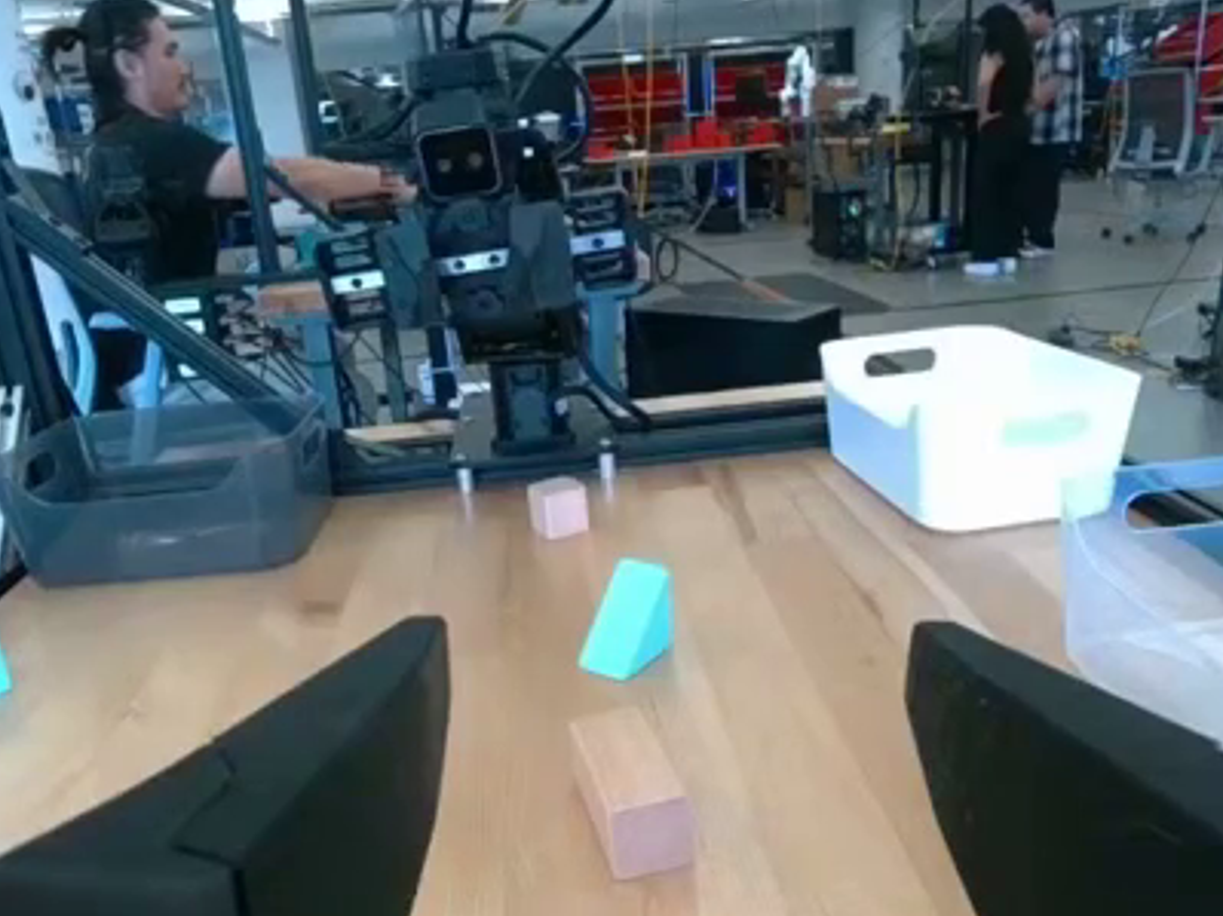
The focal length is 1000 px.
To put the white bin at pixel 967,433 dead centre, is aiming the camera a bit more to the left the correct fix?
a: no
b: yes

a

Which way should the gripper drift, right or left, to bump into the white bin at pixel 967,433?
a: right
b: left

a

